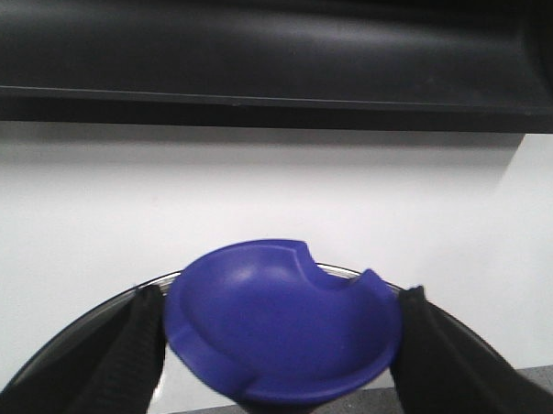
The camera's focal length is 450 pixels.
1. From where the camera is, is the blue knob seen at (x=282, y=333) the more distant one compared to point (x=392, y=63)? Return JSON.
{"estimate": false}
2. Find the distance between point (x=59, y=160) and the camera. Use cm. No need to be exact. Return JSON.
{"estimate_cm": 37}
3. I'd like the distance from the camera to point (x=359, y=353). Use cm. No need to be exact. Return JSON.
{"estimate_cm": 11}
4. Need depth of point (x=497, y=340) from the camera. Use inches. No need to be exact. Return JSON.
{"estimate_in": 21}
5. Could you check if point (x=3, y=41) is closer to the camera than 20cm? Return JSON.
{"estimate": false}
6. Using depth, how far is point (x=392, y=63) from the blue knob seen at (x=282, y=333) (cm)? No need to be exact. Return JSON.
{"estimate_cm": 31}
